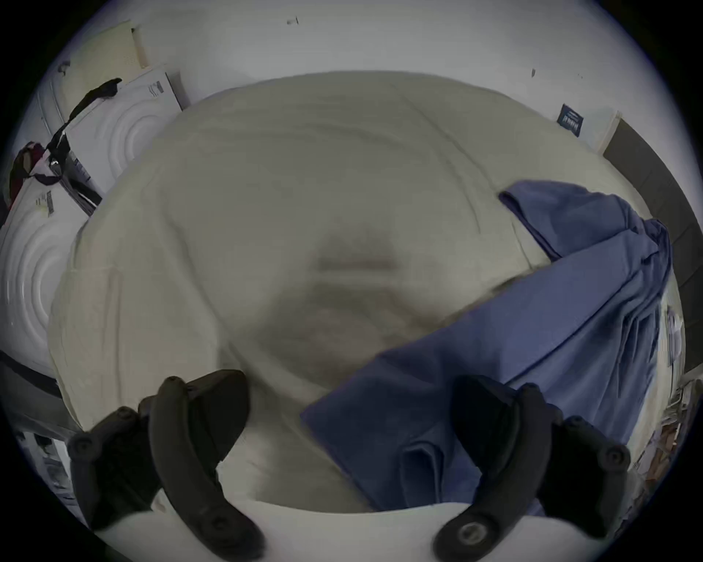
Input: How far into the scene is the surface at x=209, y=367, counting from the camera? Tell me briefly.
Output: About 3.4 in from the camera.
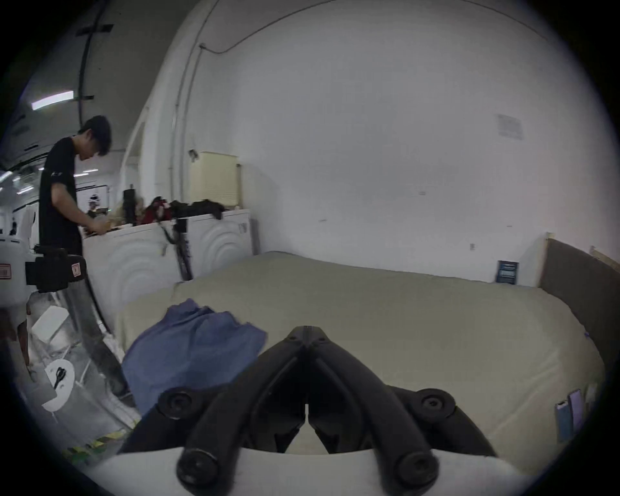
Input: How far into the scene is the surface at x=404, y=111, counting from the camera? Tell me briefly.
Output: About 32.3 in from the camera.
